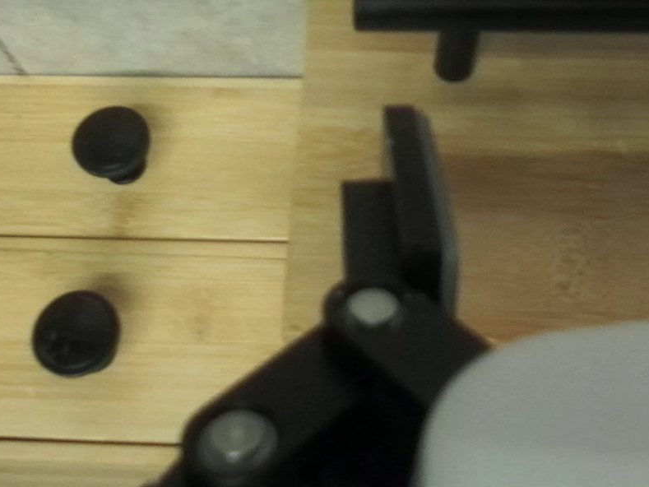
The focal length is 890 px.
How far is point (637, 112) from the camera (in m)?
0.225
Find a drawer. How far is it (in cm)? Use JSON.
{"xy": [10, 181], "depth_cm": 36.8}
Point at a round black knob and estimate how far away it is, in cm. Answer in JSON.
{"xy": [114, 132], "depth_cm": 35.3}
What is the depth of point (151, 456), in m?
0.313
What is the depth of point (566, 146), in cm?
22.2
